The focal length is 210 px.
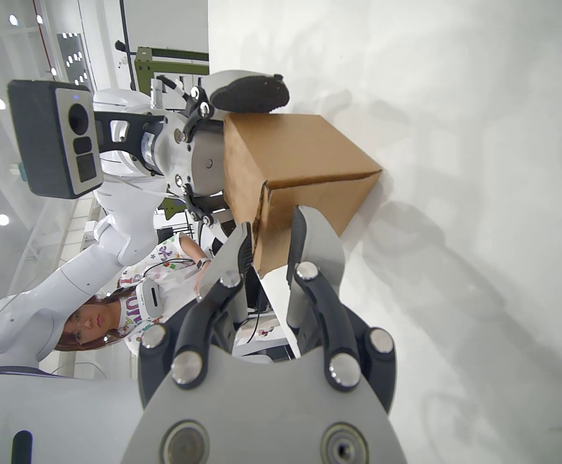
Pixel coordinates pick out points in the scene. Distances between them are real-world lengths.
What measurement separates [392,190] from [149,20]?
5.119 ft

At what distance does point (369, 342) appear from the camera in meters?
0.065

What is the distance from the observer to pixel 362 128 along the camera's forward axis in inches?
5.88

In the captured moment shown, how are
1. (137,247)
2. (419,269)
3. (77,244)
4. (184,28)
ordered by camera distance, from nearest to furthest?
1. (419,269)
2. (137,247)
3. (184,28)
4. (77,244)

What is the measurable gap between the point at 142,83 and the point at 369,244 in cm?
82.8

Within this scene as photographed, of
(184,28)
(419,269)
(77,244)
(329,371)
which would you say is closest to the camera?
(329,371)

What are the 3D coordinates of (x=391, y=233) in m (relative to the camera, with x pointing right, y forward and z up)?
(0.079, 0.144, -0.011)

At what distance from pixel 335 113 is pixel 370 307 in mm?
166

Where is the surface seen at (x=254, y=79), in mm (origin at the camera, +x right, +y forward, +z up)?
(-14, 120, 80)

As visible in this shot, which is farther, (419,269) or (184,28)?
(184,28)

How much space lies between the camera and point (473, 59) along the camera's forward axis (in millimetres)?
86

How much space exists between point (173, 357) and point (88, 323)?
3.058 ft

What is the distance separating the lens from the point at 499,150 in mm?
85

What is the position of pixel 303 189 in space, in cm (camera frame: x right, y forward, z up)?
(1.4, 12.0, 1.6)

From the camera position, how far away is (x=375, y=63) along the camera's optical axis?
130 millimetres

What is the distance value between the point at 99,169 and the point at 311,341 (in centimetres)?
17.2

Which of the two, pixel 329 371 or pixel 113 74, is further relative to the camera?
pixel 113 74

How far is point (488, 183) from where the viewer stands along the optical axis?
91mm

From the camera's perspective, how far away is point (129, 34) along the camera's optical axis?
3.446 feet

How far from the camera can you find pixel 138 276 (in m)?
0.854

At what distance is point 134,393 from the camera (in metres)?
0.347

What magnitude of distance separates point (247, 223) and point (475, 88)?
0.131m

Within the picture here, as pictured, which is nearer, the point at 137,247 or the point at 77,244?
the point at 137,247
